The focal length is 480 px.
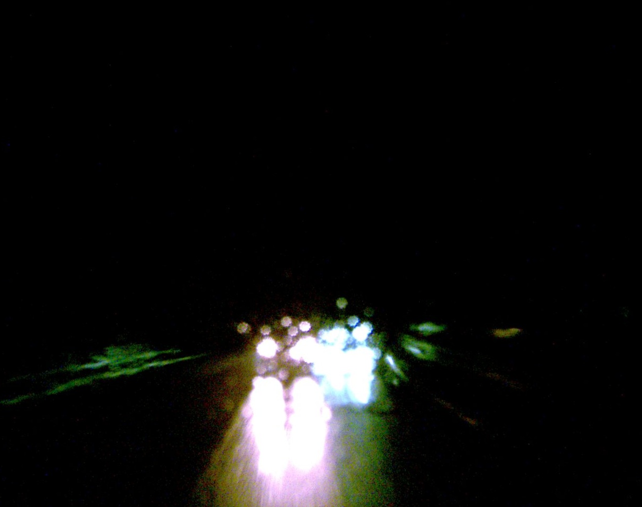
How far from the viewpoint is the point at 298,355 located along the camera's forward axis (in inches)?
593

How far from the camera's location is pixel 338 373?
14636 mm

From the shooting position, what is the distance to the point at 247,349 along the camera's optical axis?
25129 mm

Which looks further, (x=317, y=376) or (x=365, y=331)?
(x=365, y=331)

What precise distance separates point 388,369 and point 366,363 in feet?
7.43

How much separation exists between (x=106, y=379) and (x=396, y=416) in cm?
859

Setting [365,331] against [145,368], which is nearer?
[145,368]

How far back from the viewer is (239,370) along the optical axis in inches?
589

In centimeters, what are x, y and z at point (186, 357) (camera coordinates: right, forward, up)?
(-563, 1945, -432)

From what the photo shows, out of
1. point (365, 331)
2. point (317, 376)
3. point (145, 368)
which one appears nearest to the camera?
point (317, 376)

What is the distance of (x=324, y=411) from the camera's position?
8776 mm

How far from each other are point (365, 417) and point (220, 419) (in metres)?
2.53

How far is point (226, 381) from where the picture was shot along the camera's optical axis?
12.2 metres

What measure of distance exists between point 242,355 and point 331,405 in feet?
39.6

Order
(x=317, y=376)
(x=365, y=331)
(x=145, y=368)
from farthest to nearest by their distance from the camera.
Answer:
(x=365, y=331) > (x=145, y=368) > (x=317, y=376)

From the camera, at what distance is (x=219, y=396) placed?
9899 mm

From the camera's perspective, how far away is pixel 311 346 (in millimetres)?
15436

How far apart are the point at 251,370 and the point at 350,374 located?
307cm

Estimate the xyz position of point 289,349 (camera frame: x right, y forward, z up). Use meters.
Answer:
(-0.97, 15.17, -3.06)

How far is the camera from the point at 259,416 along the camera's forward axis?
8340 millimetres

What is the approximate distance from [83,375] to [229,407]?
7.26 meters

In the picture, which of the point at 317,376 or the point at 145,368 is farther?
the point at 145,368

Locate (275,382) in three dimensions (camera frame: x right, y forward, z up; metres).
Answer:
(-1.23, 12.87, -3.50)
